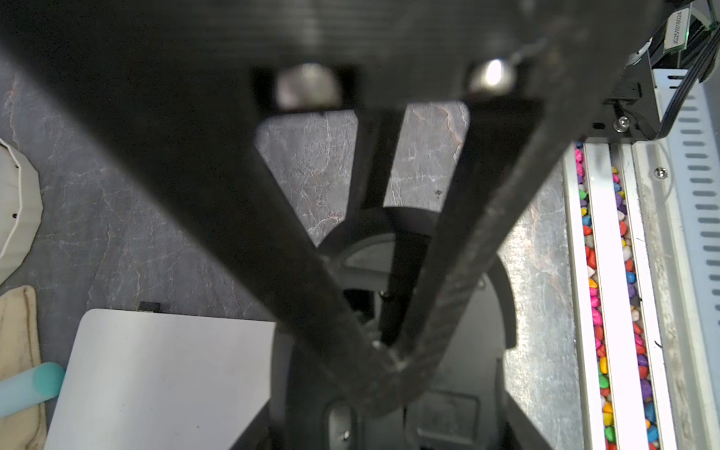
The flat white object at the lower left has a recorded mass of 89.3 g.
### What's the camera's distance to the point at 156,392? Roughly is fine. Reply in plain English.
The point at 156,392 sits about 0.24 m away.

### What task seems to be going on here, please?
The gripper is positioned over the work surface, but it isn't clear what task it is doing.

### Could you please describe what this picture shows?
A black gripper reaches over a dark grey, marble-patterned surface, with a flat white object to the lower left, part of a white round-edged item and a beige cloth-like item at the far left, and metal channels filled with colourful pebbles on the right.

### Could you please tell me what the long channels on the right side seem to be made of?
They seem to be made of metal, possibly aluminium.

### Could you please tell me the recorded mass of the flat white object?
89.3 g

